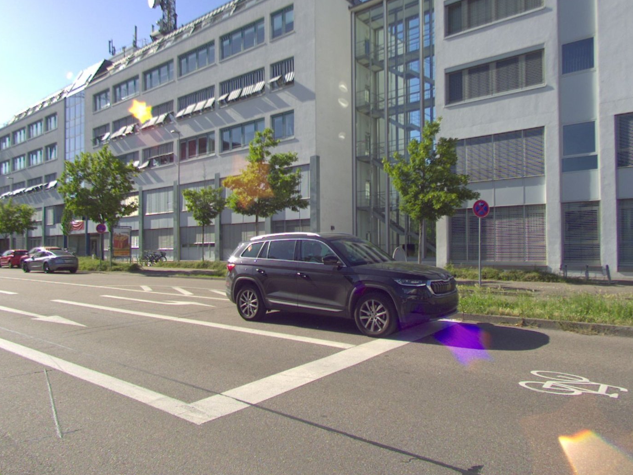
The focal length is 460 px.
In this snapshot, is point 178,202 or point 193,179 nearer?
point 178,202

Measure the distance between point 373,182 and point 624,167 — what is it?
58.3 feet

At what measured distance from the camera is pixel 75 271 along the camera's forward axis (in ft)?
92.9

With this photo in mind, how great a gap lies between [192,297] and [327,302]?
7049 millimetres

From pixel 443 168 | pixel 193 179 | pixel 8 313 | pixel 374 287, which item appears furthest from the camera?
pixel 193 179

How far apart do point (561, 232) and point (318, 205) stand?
13.8m

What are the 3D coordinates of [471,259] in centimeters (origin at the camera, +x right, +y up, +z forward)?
(783, -109, 2352)

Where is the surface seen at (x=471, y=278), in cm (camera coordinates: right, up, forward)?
(636, -164, 1917)

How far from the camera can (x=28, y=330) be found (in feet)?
27.0

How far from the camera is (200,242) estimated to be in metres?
36.7

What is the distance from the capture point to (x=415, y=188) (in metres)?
20.4

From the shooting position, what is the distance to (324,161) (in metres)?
30.1

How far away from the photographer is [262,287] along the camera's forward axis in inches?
344

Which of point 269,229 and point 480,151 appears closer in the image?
point 480,151

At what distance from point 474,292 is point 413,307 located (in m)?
3.41

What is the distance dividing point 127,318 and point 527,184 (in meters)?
19.1

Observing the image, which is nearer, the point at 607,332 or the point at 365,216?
the point at 607,332

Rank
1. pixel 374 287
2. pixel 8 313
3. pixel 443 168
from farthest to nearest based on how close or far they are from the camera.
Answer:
pixel 443 168
pixel 8 313
pixel 374 287

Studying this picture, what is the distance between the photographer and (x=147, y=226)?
41.0 m

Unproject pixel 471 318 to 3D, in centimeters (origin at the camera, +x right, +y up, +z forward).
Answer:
(280, -142, 842)

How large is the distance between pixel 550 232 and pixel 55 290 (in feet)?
68.4

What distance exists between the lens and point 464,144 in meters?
23.8

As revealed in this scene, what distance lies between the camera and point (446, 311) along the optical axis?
23.3 feet
